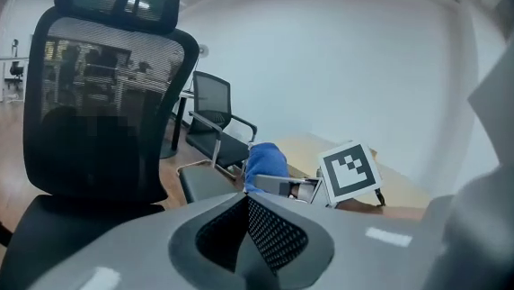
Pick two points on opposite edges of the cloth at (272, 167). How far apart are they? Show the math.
Physical size ≈ 7.7 cm
Endpoints: (246, 167), (287, 167)
Size in pixels = 287 - 246 = 41 px
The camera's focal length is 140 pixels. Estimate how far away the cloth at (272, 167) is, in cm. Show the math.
Distance from the camera = focal length × physical size / size in pixels = 140 × 7.7 / 41 = 26.3 cm
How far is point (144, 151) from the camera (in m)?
0.328
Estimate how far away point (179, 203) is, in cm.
89.3
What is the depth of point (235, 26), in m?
1.764
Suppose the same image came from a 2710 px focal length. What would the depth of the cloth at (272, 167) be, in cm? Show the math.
Distance from the camera = focal length × physical size / size in pixels = 2710 × 7.7 / 41 = 509.0 cm
